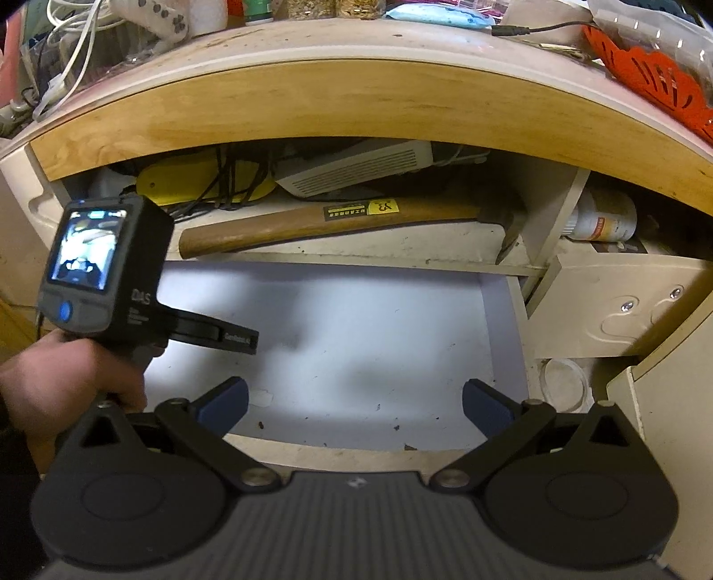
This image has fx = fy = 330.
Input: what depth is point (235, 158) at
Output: 28.8 cm.
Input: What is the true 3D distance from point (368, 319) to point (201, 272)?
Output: 21.7 cm.
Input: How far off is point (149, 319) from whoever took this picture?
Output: 15.5 cm.
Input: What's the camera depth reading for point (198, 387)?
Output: 30.0 cm.
